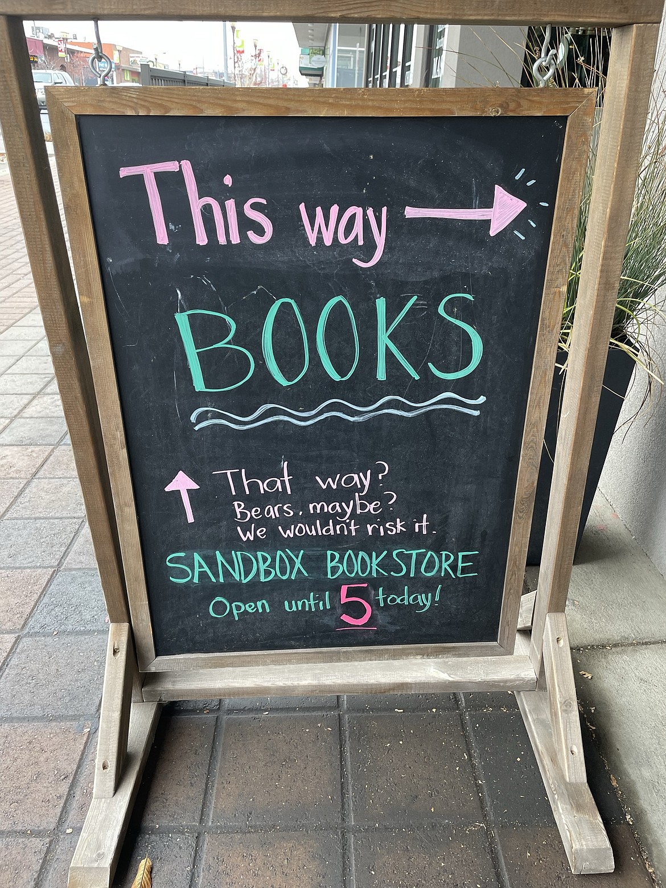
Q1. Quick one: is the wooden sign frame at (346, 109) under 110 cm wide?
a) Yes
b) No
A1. a)

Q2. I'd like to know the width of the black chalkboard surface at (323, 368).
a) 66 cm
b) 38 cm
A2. a)

